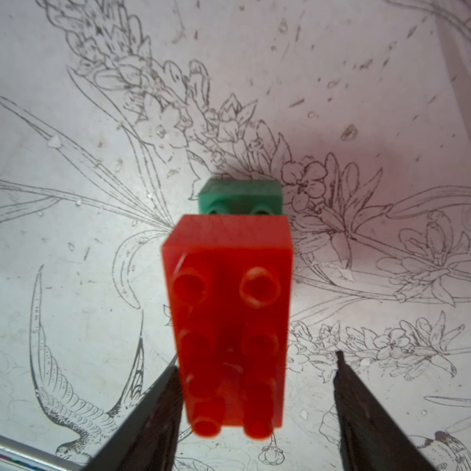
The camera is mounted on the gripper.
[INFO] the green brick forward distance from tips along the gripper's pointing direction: 3.2 cm
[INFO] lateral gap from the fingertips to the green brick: 1.3 cm to the left
